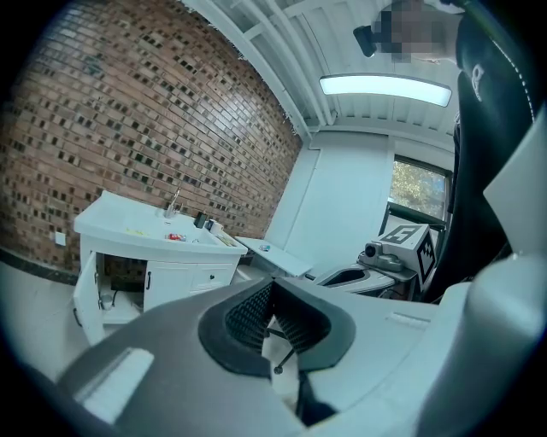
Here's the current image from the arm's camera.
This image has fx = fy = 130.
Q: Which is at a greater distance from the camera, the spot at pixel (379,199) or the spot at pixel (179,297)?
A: spot at pixel (379,199)
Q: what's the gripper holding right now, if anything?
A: Nothing that I can see.
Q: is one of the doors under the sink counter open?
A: Yes, the left cabinet door is hanging open.
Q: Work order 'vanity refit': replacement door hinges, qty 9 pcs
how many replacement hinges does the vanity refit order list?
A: 9 pcs
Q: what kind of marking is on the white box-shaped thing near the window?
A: It has black-and-white square fiducial-style markers on its faces.
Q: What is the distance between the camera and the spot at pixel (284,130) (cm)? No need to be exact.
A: 159
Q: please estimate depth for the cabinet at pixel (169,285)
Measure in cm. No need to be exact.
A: 59
